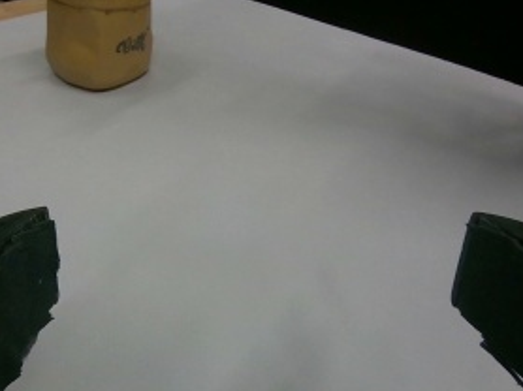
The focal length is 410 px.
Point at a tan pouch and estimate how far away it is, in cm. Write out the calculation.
Pixel: (98, 47)
Endpoints: (47, 37), (151, 37)
Size in the image = 151 - 47 = 104 px
Actual size ≈ 7.6 cm
Depth = focal length * actual size / size in the image = 410 * 7.6 / 104 = 30.0 cm
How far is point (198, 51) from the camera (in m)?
0.396
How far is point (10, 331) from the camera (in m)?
0.072
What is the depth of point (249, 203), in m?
0.238
